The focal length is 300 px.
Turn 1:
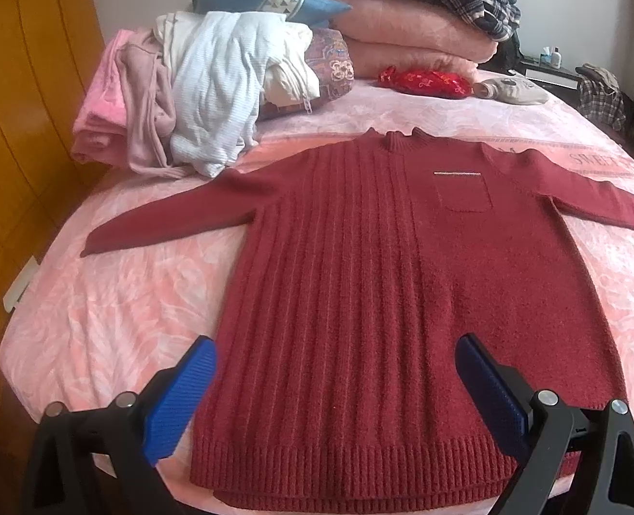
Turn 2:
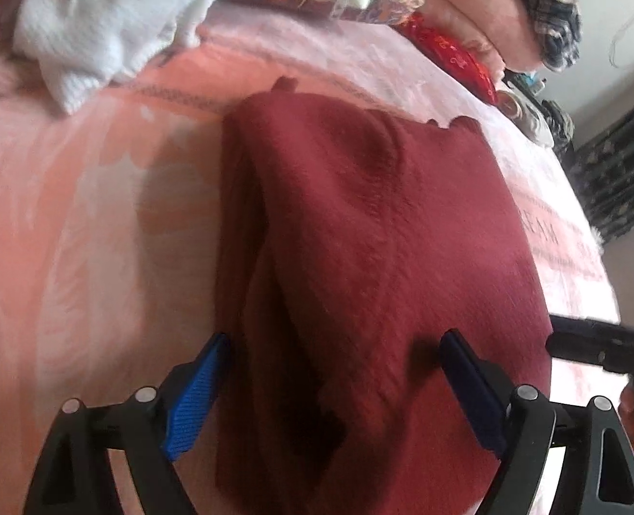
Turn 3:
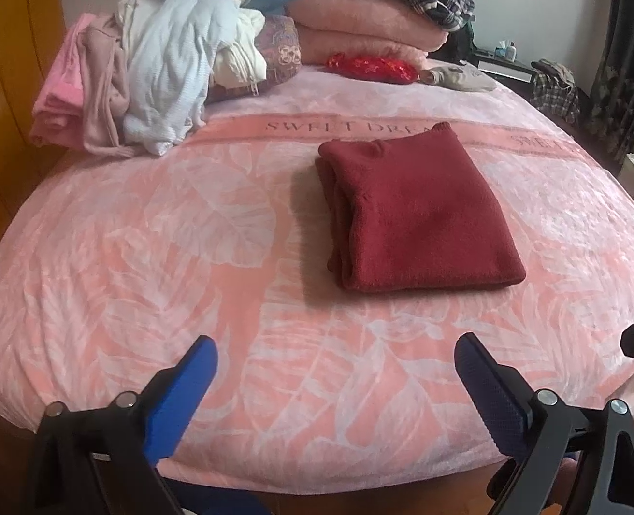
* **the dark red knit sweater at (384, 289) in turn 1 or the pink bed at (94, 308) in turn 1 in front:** the dark red knit sweater
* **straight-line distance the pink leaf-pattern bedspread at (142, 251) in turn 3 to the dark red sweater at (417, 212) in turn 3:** 37.6cm
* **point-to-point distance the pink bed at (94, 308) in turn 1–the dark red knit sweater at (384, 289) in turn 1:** 45.4cm
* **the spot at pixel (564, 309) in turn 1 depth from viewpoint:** 25.9cm
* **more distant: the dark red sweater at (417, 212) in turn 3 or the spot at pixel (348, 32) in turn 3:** the spot at pixel (348, 32) in turn 3
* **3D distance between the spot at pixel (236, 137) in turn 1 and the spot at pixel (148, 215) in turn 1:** 23.9cm
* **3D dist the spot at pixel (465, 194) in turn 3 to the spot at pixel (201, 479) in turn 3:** 45.4cm
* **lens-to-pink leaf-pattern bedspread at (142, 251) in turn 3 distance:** 37.6cm
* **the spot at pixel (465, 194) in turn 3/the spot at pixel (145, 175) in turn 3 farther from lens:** the spot at pixel (145, 175) in turn 3
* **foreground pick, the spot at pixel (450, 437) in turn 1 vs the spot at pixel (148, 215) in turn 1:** the spot at pixel (450, 437) in turn 1
